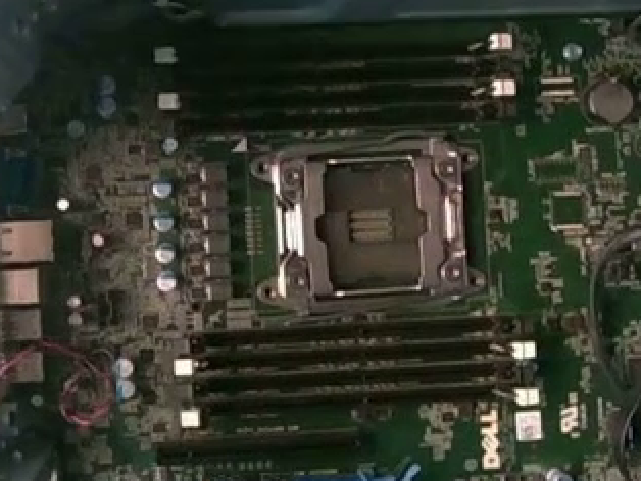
[INFO] the spot at pixel (586, 416) z-depth: 38.8 centimeters
[INFO] depth of the spot at pixel (366, 268): 36.6 centimeters
[INFO] dist the spot at pixel (366, 268) to the spot at pixel (586, 416): 12.2 centimeters
[INFO] the spot at pixel (417, 182) z-depth: 36.6 centimeters
[INFO] lens-to-spot at pixel (205, 251) distance: 35.6 centimeters
[INFO] the spot at pixel (276, 221) camera range: 36.1 centimeters
